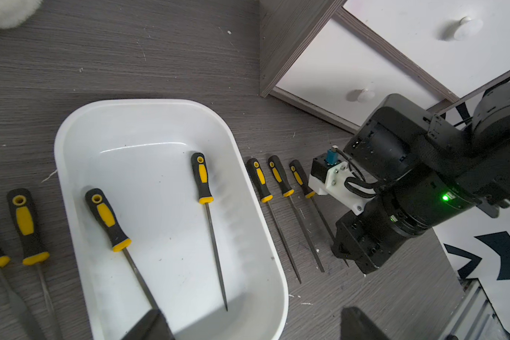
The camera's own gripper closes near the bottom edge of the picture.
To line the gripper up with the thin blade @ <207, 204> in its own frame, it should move 0.051 m to the left and 0.069 m down.
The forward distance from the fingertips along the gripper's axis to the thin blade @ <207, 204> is 0.195 m.
